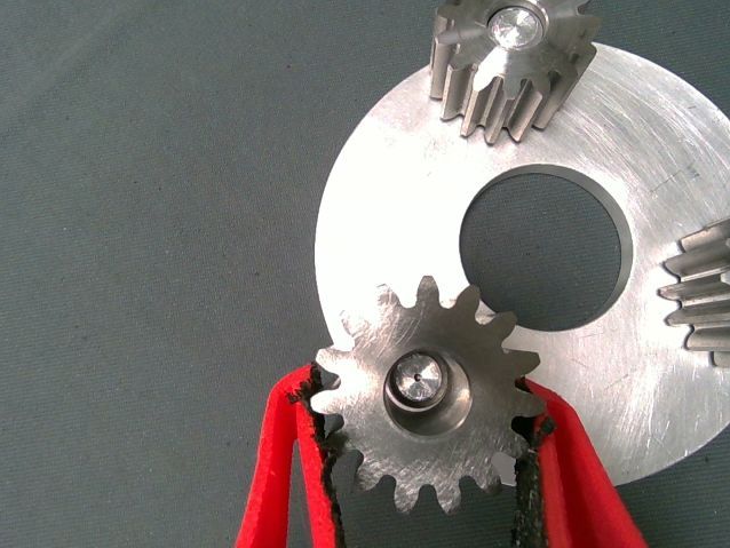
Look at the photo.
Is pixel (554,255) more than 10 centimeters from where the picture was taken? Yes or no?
yes

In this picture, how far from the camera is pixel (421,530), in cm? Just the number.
12

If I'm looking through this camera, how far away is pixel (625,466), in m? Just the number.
0.12

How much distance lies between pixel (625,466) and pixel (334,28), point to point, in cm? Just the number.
16

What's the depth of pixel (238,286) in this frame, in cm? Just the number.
14

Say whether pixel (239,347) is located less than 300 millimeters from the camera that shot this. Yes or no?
yes

